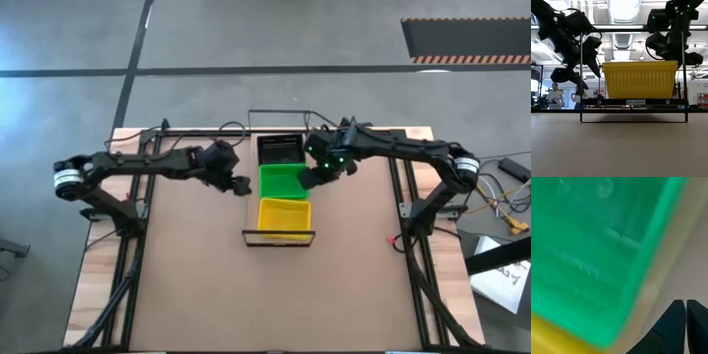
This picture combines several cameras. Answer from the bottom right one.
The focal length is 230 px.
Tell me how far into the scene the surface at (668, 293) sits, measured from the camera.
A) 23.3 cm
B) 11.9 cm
A) 23.3 cm
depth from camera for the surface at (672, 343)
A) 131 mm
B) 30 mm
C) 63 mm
C) 63 mm
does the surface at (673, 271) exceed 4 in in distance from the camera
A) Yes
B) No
A) Yes
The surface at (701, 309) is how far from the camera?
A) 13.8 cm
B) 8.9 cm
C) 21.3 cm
B) 8.9 cm
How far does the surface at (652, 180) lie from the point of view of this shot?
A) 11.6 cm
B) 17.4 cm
B) 17.4 cm
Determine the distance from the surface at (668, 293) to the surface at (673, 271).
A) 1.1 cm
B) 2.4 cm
B) 2.4 cm
